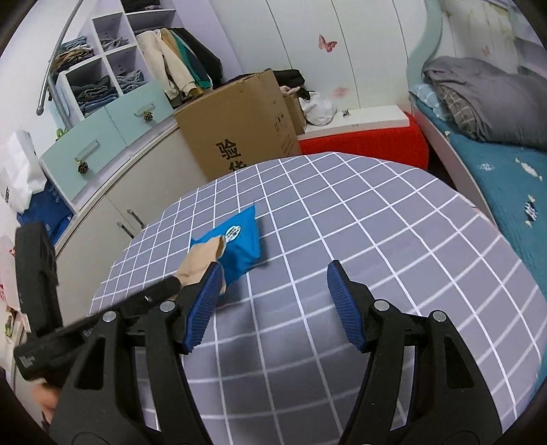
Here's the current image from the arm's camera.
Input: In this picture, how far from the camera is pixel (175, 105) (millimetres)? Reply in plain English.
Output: The distance from the camera to pixel (175, 105) is 969 millimetres.
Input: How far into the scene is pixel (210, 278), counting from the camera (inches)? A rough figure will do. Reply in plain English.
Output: From the viewpoint of this photo, pixel (210, 278) is 4 inches away.
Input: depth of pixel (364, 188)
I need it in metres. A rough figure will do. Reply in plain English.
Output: The distance from the camera to pixel (364, 188) is 0.21 metres.
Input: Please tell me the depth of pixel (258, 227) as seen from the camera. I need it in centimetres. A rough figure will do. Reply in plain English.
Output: The depth of pixel (258, 227) is 23 centimetres.
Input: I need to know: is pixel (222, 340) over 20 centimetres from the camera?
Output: no
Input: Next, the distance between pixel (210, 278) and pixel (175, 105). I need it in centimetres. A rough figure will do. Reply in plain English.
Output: A string stretched from pixel (210, 278) to pixel (175, 105) would measure 119 centimetres.
